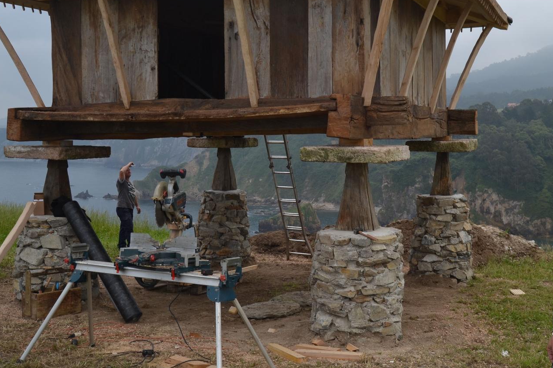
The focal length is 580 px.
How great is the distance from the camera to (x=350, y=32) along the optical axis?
6.77 meters

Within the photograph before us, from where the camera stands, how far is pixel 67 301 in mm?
8635

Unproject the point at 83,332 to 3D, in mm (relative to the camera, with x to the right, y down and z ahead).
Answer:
(-2430, 1871, 7685)

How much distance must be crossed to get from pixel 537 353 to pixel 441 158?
509cm

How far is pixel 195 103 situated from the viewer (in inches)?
302

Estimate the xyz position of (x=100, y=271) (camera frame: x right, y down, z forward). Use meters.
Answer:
(-1.76, 0.88, 6.05)

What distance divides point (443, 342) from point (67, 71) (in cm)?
658

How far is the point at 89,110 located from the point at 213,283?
4.34 m

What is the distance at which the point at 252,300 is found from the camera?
9.71 metres

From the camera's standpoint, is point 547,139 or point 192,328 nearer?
point 192,328

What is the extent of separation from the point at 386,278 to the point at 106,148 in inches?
209

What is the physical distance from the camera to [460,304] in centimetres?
909

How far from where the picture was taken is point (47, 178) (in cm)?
942

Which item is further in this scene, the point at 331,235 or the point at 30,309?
the point at 30,309

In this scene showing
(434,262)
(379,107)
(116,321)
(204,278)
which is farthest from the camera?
(434,262)

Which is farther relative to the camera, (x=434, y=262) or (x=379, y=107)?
(x=434, y=262)

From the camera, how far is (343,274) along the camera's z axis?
23.2 feet

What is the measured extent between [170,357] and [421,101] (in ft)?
18.5

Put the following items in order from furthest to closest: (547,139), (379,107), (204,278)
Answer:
(547,139), (379,107), (204,278)

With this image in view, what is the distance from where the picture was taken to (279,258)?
14005mm

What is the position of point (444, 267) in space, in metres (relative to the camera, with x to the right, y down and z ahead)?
(3.07, 1.52, 10.45)

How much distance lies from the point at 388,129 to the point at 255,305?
347 cm

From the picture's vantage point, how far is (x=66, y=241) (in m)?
9.27
